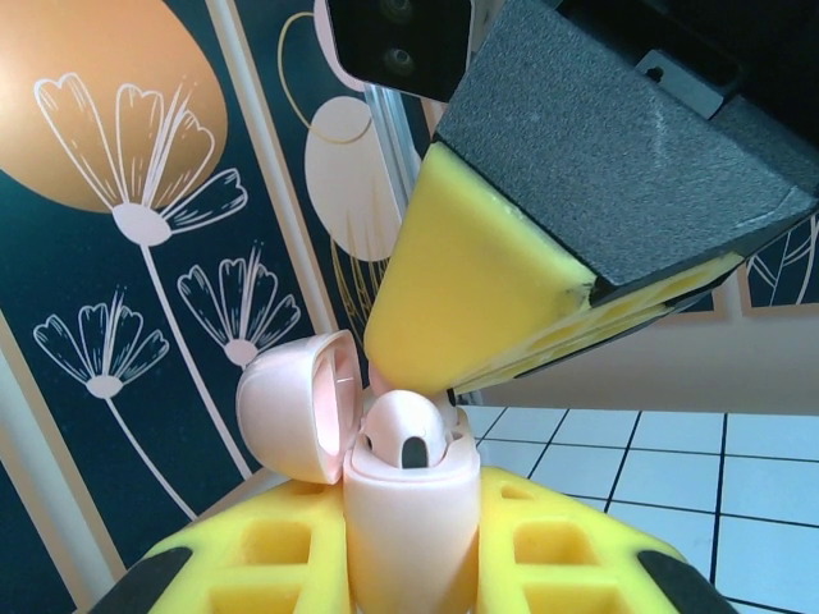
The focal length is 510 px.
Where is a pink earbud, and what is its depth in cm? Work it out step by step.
Position in the image: (410, 441)
Edge pixels: (372, 408), (443, 455)
Span in the image = sqrt((443 - 372)**2 + (455 - 408)**2) = 85 px
Real span ~ 1.2 cm
Distance = focal length * real span / span in the image = 510 * 1.2 / 85 = 7.2 cm
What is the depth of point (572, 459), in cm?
62.4
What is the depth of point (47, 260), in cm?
43.2
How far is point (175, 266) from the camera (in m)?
0.524
